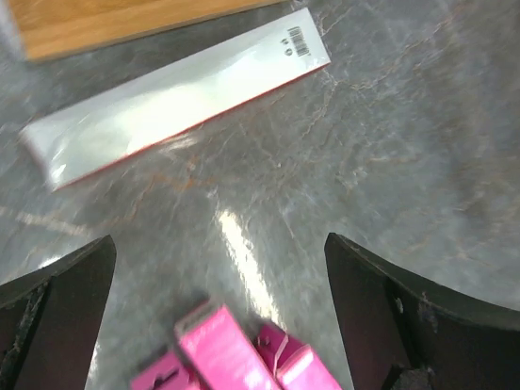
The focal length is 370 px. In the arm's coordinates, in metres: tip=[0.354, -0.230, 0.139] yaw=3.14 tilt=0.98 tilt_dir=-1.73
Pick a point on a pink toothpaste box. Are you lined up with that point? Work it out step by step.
Pink toothpaste box: at (311, 388)
Spot straight below the gripper: (183, 237)
Offset right in the image ≈ 0.086 m
Offset up in the image ≈ -0.106 m
Image right, in the arm's axes = (cos(yaw), sin(yaw)) = (cos(3.14), sin(3.14)) = (-1.000, 0.002)
Image up, in the arm's axes = (-sin(yaw), cos(yaw)) = (-0.002, -1.000)
Move = offset right × image right + offset up × image up = 0.086 × (-1.000, 0.002) + (-0.106) × (-0.002, -1.000) = (-0.086, 0.106) m
New position = tip + move = (0.354, -0.230) + (-0.086, 0.106) = (0.268, -0.124) m
Distance to move = √((-0.086)² + 0.106²) = 0.136 m
Lined up (within 0.02 m)? 0.136 ≥ 0.02, so no
